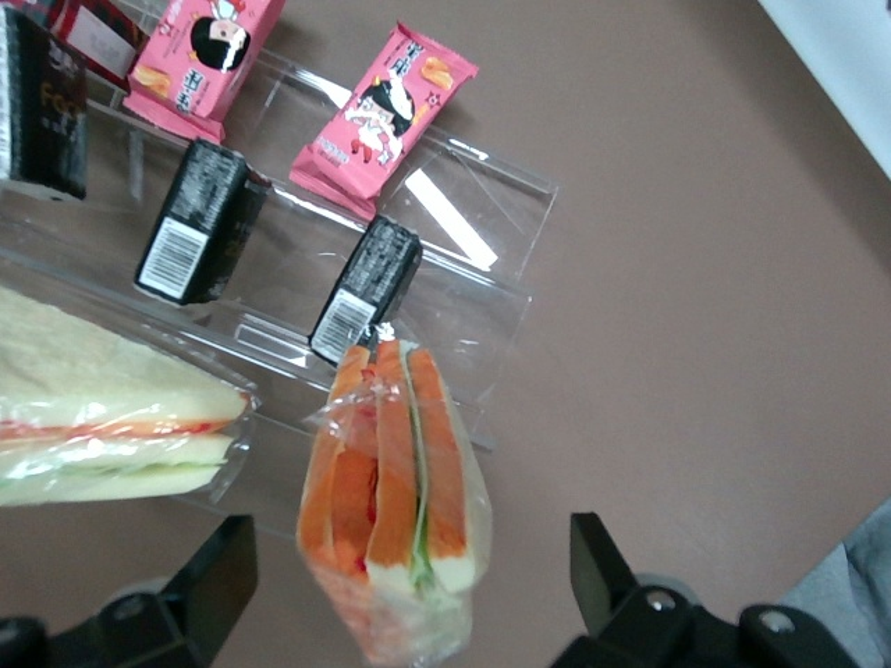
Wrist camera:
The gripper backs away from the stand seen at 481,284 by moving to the left.
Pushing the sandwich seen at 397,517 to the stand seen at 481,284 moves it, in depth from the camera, farther
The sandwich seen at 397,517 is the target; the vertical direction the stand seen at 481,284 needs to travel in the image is down.
